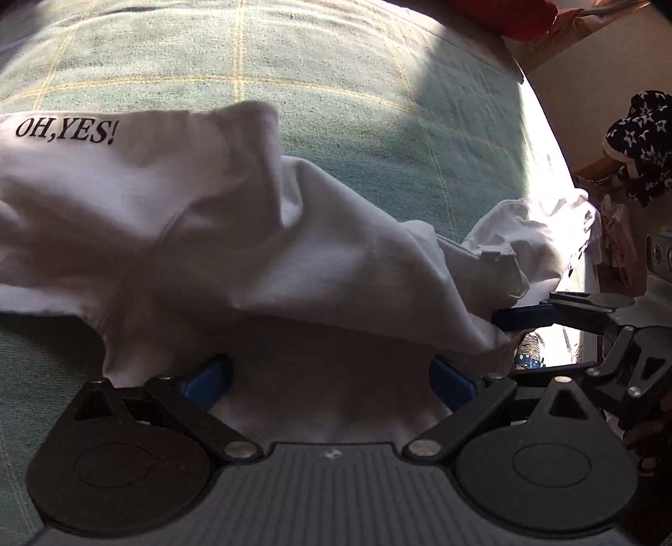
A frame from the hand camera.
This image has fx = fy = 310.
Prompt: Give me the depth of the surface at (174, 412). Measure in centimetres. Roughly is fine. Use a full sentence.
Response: From the lens, the surface at (174, 412) is about 7 centimetres away.

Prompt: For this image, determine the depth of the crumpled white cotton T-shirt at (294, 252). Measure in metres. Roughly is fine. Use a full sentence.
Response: The camera is separated from the crumpled white cotton T-shirt at (294, 252) by 0.12 metres.

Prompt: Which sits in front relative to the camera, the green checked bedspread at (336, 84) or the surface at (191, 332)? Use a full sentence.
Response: When the green checked bedspread at (336, 84) and the surface at (191, 332) are compared by distance to the camera, the closer is the surface at (191, 332).

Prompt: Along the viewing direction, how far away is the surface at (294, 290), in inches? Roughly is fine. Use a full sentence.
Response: Measured from the camera, the surface at (294, 290) is 5 inches away.

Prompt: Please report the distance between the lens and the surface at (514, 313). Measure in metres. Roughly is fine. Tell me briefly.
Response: The surface at (514, 313) is at a depth of 0.22 metres.

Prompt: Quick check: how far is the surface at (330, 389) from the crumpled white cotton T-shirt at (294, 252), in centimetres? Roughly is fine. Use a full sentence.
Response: A string stretched from the surface at (330, 389) to the crumpled white cotton T-shirt at (294, 252) would measure 7 centimetres.

